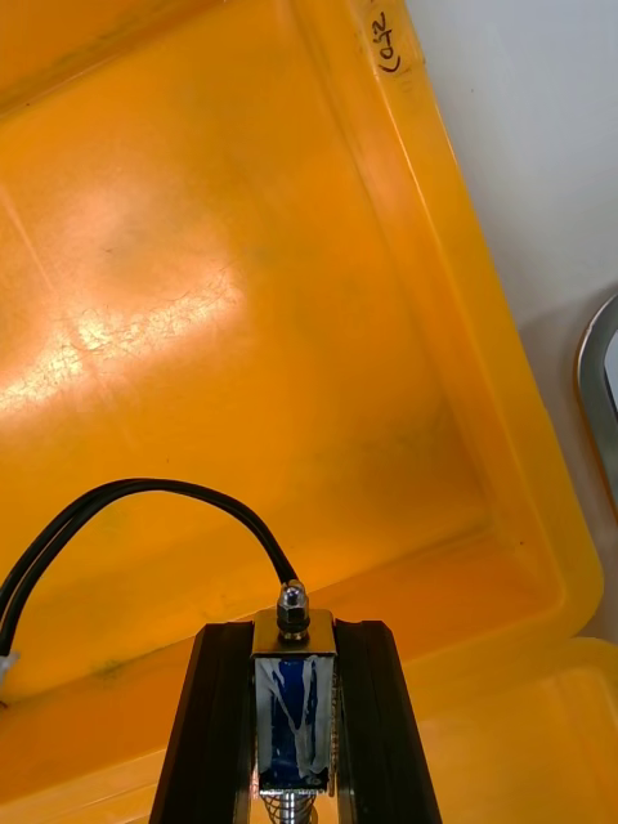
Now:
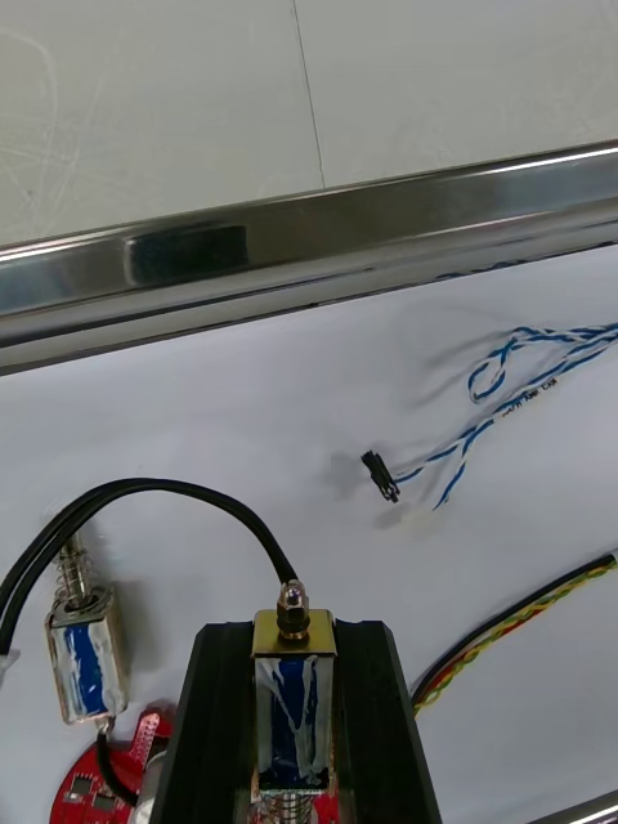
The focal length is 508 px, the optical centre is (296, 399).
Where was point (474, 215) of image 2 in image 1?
out of view
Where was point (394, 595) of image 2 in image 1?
out of view
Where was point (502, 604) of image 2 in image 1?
out of view
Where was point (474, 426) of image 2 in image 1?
out of view
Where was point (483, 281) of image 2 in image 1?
out of view
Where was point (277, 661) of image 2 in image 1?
moved
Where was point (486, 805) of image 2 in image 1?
out of view
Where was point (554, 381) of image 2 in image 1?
out of view
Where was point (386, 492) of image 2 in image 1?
out of view
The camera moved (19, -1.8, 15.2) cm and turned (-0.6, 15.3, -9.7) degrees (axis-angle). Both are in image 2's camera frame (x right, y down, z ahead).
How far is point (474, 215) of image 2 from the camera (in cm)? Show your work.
Same point in image 1: out of view, so can't triangulate
Estimated depth ≈ 10.3 cm
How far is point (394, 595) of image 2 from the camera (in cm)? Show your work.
Same point in image 1: out of view, so can't triangulate
Estimated depth ≈ 15.7 cm
